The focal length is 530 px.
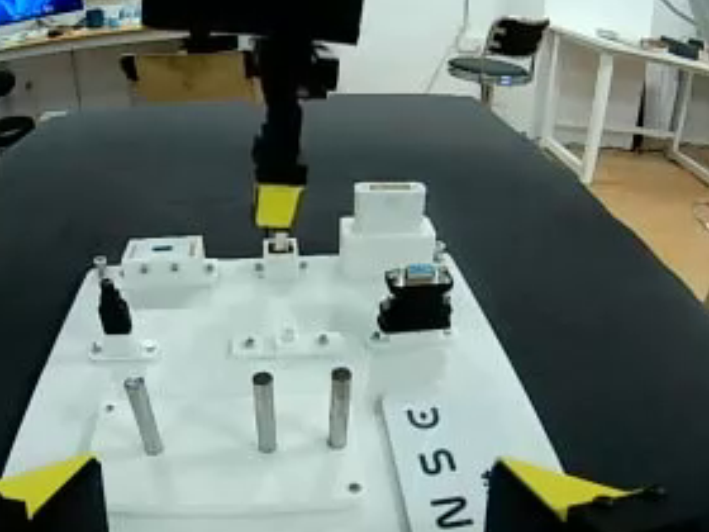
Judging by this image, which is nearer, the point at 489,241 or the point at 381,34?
the point at 489,241

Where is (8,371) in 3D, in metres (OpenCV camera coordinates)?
(-0.196, 0.061, 0.255)

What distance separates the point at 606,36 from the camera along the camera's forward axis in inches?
90.11

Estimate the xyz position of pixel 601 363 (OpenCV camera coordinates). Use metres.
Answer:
(0.145, 0.056, 0.284)

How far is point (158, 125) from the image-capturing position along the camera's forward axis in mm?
670

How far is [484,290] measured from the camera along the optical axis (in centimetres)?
34.5

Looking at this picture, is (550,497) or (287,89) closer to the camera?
(550,497)

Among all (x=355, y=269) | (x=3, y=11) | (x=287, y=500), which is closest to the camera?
(x=287, y=500)

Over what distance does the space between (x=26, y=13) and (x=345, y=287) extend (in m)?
3.048

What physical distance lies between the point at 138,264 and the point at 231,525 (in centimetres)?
18.9

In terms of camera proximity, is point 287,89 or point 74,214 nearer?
point 287,89

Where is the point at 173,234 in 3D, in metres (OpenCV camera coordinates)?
(-0.141, -0.025, 0.400)

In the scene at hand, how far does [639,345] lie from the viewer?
0.299 metres

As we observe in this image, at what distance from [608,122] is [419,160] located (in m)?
3.045

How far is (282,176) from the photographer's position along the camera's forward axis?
0.271 meters

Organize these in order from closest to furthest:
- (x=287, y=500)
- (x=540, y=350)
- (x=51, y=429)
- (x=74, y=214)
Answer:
(x=287, y=500) → (x=51, y=429) → (x=540, y=350) → (x=74, y=214)

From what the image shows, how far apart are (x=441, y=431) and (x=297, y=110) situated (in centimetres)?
17.1

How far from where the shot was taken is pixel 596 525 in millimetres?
70

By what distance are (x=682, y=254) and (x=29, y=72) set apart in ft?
11.549

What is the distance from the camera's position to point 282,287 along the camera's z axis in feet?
1.090

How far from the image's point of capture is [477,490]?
0.673 ft

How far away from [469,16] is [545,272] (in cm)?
286.1

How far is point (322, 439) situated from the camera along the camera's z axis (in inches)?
8.82
